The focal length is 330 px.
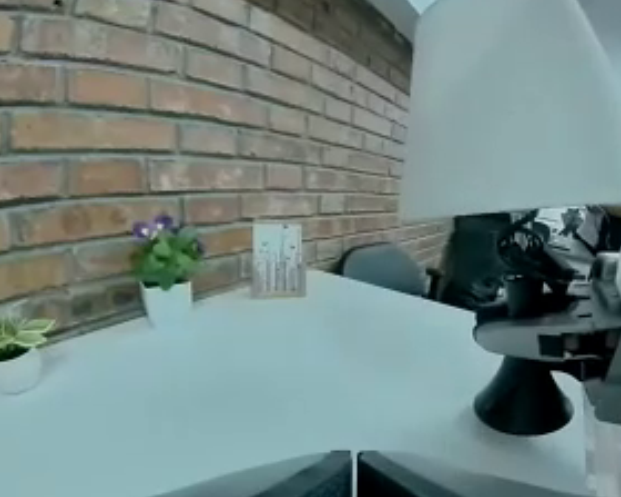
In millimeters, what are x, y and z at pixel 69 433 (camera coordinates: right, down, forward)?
(-224, 161, 246)

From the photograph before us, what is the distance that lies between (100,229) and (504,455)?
1.812ft

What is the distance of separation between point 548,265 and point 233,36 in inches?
23.33

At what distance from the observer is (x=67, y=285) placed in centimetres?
40.8

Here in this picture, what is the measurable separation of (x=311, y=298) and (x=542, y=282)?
41.7cm

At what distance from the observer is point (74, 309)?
1.367 feet

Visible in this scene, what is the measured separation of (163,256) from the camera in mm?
438

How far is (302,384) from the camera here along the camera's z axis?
1.149 ft

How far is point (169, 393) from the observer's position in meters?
0.319

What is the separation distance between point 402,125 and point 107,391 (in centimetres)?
110.3

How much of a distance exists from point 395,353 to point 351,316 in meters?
0.133

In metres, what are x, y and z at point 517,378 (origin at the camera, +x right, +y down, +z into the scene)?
(0.188, 0.115, 0.255)

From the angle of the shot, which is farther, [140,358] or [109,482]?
[140,358]

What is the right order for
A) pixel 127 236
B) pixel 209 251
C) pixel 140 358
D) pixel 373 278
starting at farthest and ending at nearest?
pixel 373 278, pixel 209 251, pixel 127 236, pixel 140 358

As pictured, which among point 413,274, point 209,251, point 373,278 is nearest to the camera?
point 209,251

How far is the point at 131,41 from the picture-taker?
41.9cm

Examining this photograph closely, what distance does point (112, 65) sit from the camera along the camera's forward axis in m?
0.408

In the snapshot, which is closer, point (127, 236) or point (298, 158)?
point (127, 236)

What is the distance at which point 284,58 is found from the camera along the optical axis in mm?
647

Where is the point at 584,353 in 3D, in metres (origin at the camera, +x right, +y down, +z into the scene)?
(0.214, 0.078, 0.205)

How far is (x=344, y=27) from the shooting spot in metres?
0.766

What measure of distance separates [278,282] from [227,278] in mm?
99

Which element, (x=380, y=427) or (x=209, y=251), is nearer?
(x=380, y=427)
